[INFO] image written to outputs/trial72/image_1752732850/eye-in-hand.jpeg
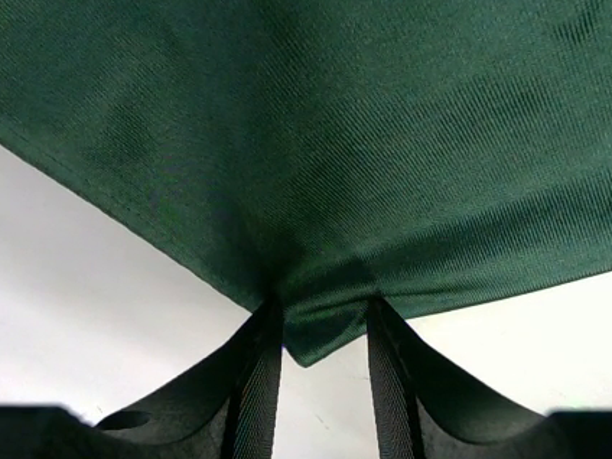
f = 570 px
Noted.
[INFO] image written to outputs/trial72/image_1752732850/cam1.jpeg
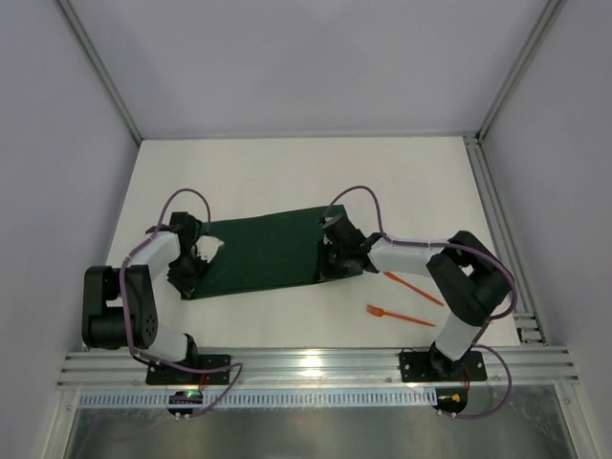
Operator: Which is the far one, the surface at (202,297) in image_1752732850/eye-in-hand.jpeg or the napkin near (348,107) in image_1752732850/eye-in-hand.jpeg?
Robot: the surface at (202,297) in image_1752732850/eye-in-hand.jpeg
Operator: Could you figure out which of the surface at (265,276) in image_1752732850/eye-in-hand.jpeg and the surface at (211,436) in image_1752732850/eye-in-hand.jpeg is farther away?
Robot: the surface at (265,276) in image_1752732850/eye-in-hand.jpeg
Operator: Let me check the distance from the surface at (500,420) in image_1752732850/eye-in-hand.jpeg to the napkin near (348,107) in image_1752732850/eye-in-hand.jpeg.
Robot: 6.2 cm
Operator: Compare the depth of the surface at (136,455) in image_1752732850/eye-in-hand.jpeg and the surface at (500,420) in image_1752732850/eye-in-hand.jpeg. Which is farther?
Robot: the surface at (500,420) in image_1752732850/eye-in-hand.jpeg
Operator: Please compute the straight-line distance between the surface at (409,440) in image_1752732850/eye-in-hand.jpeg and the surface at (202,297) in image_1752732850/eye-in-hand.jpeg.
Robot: 9.3 cm
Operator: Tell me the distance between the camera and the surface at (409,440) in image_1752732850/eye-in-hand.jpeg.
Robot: 7.0 cm
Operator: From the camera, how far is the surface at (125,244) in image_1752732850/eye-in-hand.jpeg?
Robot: 13.9 cm
